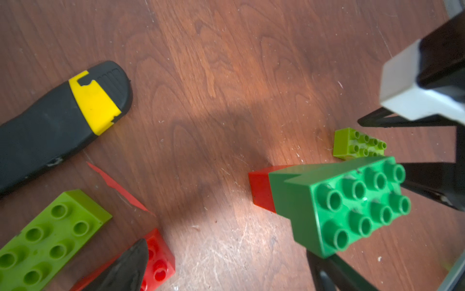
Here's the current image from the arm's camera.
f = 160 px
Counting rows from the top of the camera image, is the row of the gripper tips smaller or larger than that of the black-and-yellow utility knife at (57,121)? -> larger
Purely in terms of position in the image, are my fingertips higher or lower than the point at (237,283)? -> higher
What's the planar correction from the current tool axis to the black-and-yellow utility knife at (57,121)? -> 11.7 centimeters to the left / 5.4 centimeters up
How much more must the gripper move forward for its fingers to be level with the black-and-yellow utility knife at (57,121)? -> 4.5 centimeters
